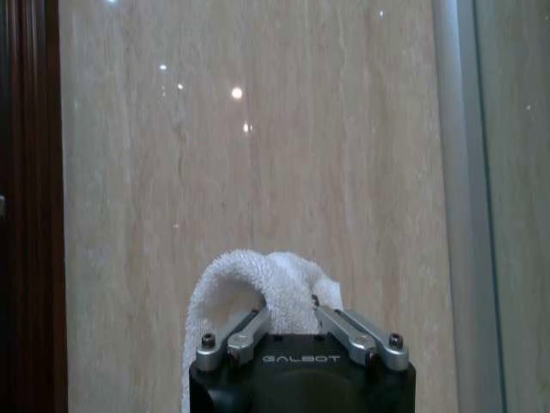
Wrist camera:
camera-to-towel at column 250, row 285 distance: 174 mm
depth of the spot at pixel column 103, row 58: 363 mm
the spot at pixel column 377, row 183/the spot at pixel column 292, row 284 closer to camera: the spot at pixel column 292, row 284
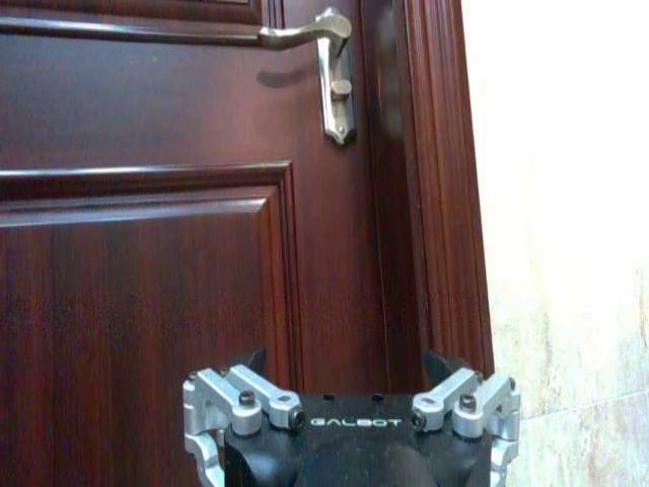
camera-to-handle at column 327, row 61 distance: 444 mm
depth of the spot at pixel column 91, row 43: 389 mm
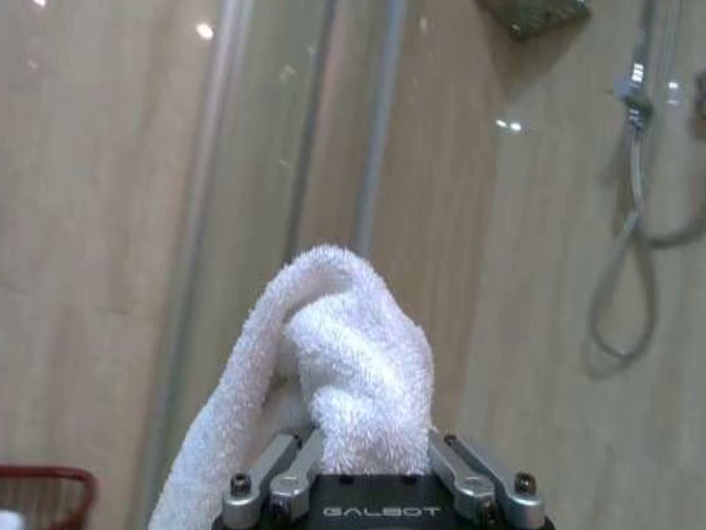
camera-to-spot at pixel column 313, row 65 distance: 901 mm
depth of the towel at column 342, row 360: 183 mm
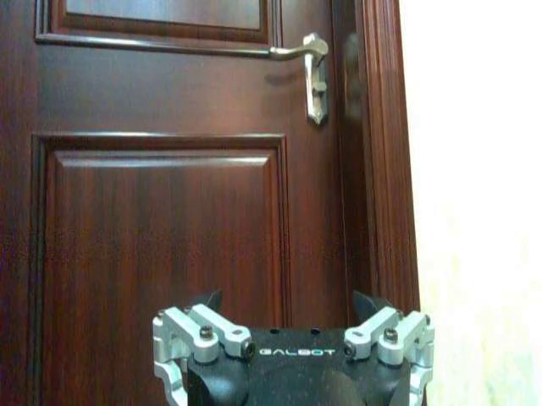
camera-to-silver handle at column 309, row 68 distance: 555 mm
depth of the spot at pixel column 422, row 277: 469 mm
